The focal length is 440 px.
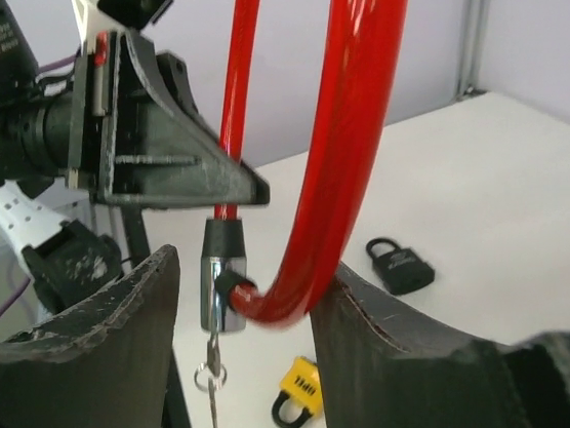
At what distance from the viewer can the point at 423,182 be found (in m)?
0.677

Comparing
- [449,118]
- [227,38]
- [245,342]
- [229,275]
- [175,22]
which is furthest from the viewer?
[449,118]

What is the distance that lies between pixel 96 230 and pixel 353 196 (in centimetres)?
65.9

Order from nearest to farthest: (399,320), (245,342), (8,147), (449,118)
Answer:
1. (399,320)
2. (8,147)
3. (245,342)
4. (449,118)

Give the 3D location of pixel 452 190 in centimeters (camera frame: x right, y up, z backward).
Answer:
(23.8, 3.4, -65.6)

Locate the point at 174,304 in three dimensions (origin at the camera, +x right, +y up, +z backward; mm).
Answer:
(-35, -28, -137)

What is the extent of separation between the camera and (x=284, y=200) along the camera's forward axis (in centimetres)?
67.9

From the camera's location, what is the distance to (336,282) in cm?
10.9

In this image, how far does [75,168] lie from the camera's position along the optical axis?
229mm

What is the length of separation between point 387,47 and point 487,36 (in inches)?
35.31

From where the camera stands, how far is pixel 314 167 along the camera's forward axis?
0.293ft

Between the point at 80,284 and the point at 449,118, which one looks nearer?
the point at 80,284

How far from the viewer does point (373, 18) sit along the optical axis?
0.241ft

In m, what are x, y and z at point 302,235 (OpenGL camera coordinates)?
(0.004, -0.005, -0.099)

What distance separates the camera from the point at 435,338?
7.6 cm

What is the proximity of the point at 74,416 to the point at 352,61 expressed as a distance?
0.070 m

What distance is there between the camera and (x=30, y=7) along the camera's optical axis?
55.6cm

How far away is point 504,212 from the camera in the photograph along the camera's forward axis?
1.987 ft

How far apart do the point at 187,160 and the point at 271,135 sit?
23.79 inches

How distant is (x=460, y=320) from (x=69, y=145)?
42.2 centimetres

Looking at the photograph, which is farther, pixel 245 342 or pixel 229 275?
pixel 245 342

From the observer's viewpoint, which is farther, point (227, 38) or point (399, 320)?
point (227, 38)

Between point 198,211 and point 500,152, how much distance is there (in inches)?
18.87
